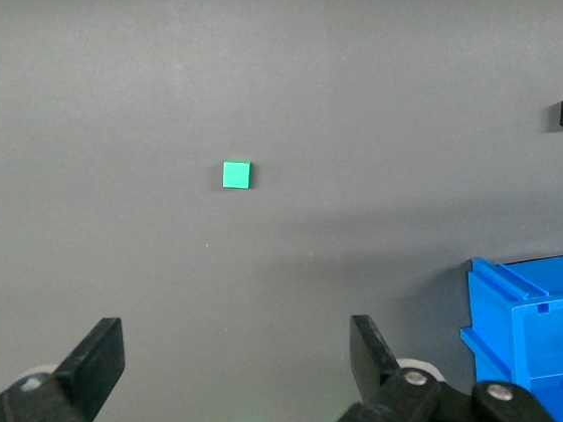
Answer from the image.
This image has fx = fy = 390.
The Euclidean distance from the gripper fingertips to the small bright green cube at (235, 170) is 16in.
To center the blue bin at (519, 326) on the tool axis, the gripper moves 12in right and 5in down.
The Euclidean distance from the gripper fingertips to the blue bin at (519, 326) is 17in.
